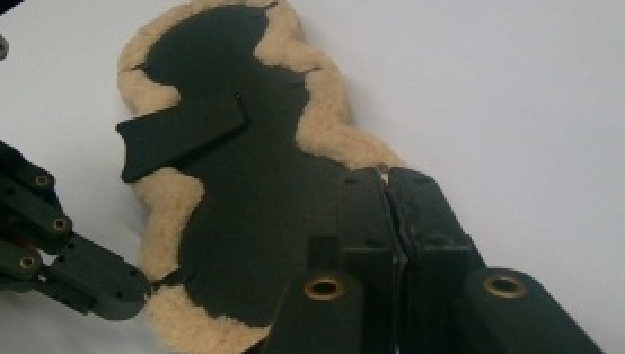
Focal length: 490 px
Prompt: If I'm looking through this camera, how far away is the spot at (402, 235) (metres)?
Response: The spot at (402, 235) sits about 0.084 m away.

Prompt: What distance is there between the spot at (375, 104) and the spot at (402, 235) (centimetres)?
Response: Roughly 21.5 cm in a straight line.

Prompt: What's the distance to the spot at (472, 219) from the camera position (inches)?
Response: It's about 8.9 in away.

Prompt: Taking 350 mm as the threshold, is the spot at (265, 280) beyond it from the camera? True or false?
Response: false

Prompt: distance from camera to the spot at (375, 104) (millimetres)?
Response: Its depth is about 291 mm.

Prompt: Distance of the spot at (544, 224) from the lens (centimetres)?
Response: Maybe 21.5 cm.

